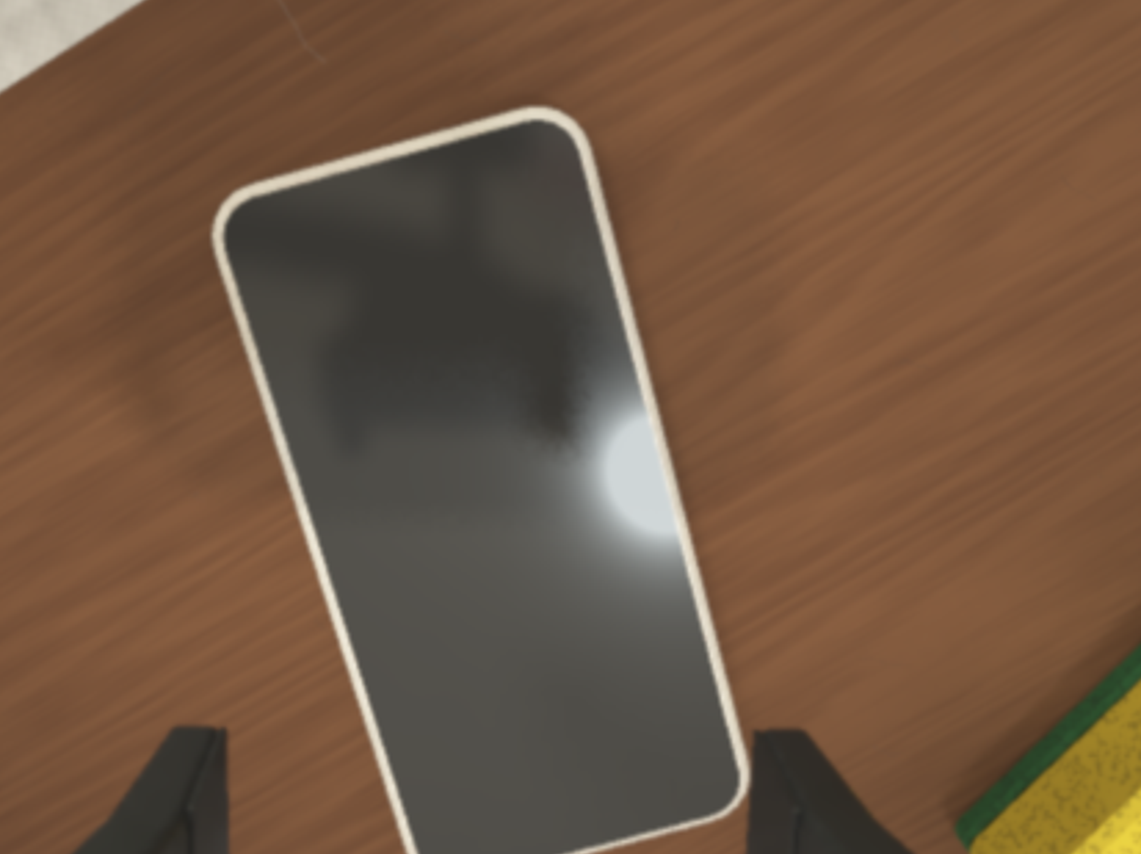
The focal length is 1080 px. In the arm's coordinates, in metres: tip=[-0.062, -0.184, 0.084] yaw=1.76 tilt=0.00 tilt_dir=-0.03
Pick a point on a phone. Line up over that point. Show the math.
Phone: pixel (487, 493)
Spot straight below the gripper: (479, 538)
Error right in the picture ~ 0.002 m
Error up in the picture ~ 0.009 m
Picture right, in the arm's axes = (cos(yaw), sin(yaw)) = (cos(1.76), sin(1.76)) = (-0.188, 0.982)
Picture up, in the arm's axes = (-sin(yaw), cos(yaw)) = (-0.982, -0.188)
Move = error right * picture right + error up * picture up = 0.002 * (-0.188, 0.982) + 0.009 * (-0.982, -0.188) = (-0.009, 0.000) m
Target = tip + move = (-0.062, -0.184) + (-0.009, 0.000) = (-0.071, -0.184) m
Length of the move = sqrt((-0.009)**2 + 0.000**2) = 0.009 m
Lined up before the move (within 0.02 m)? 0.009 < 0.02, so yes
